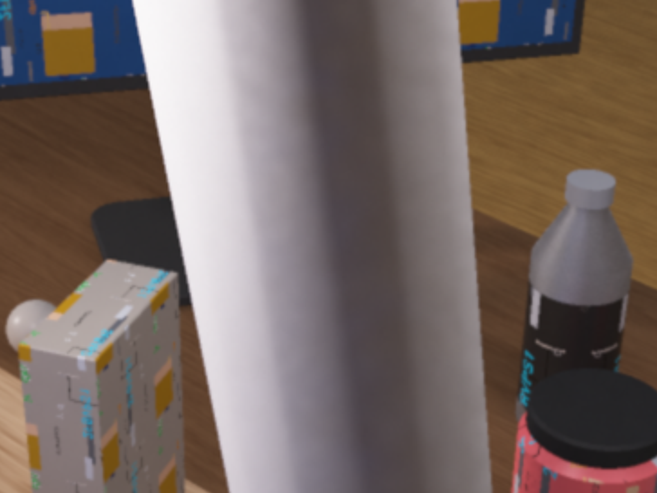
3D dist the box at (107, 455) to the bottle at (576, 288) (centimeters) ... 32.8
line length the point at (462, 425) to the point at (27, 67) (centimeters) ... 73.6
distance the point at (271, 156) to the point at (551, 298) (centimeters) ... 59.1
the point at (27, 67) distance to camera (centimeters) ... 106.9
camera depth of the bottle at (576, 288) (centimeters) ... 90.0
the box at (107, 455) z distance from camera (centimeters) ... 71.3
